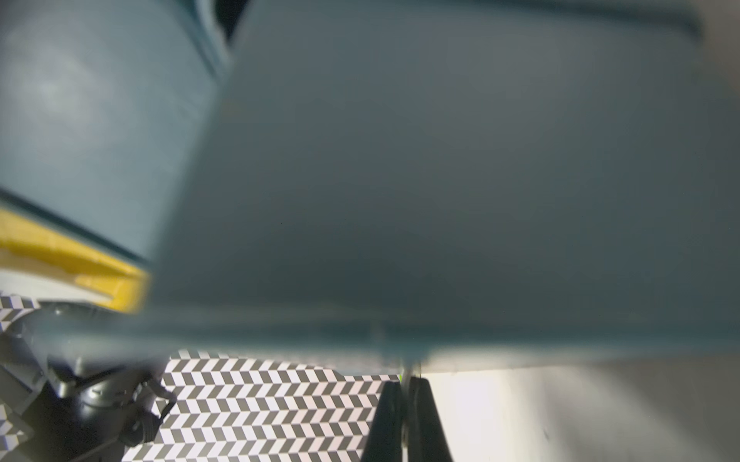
- what is distance of the spot at 332,445 to the camera
(A) 0.223 meters
(B) 0.555 meters
(C) 0.352 meters
(D) 0.876 meters
- (B) 0.555 meters
- i need the depth for the spot at 110,430
(A) 0.561 meters
(B) 0.266 meters
(C) 0.127 meters
- (B) 0.266 meters
- Distance of the spot at 229,424 from the lens?
(A) 0.838 meters
(B) 1.269 meters
(C) 0.366 meters
(D) 0.554 meters
- (D) 0.554 meters
- Estimate the distance from the camera to the spot at 319,387.
(A) 0.581 meters
(B) 0.266 meters
(C) 1.270 meters
(D) 0.122 meters
- (A) 0.581 meters
